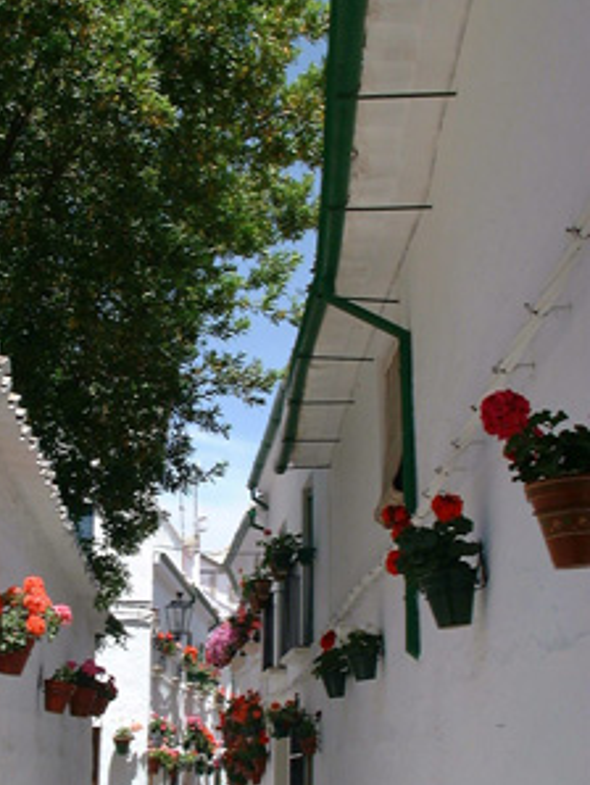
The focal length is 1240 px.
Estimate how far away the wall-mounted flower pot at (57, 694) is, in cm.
950.8
